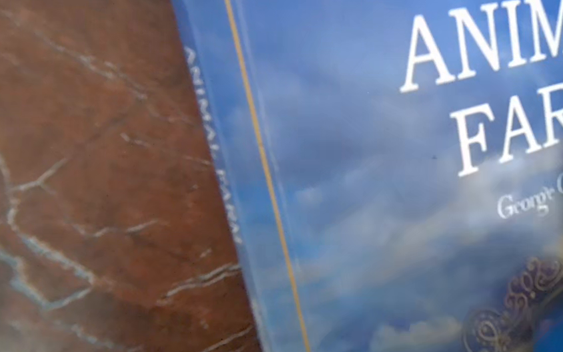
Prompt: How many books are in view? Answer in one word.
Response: One

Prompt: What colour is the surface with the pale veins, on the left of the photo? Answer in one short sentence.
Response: The surface is reddish brown.

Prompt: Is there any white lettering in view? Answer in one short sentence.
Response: Yes, there is white lettering in view.

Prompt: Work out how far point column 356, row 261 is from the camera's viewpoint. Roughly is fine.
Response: 10 centimeters

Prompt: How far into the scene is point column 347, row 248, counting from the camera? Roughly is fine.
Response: 10 centimeters

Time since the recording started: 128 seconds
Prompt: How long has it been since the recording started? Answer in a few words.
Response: 128 seconds

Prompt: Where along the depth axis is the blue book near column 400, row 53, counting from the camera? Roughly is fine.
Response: 9 centimeters

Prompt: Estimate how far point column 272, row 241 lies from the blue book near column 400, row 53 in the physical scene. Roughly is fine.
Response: 5 centimeters

